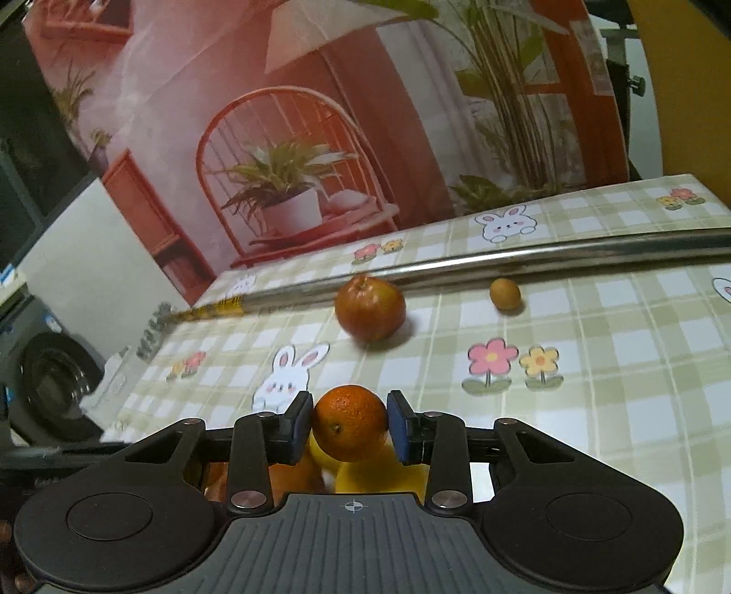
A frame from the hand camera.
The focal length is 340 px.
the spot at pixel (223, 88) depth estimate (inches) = 21.1
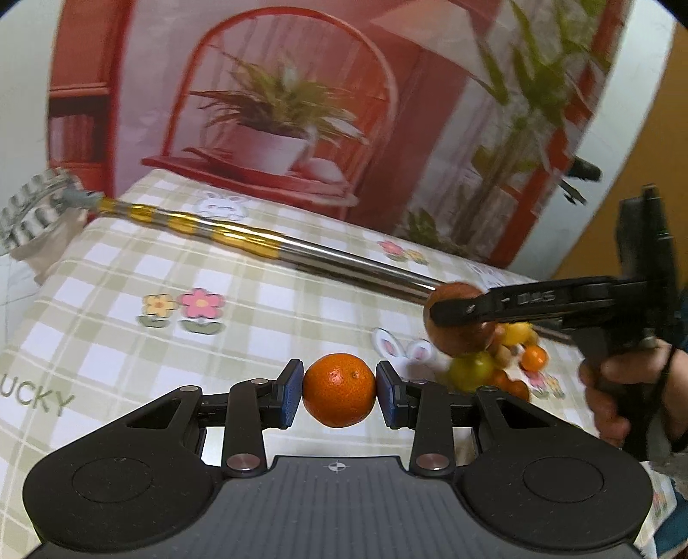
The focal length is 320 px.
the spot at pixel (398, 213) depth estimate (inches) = 27.7
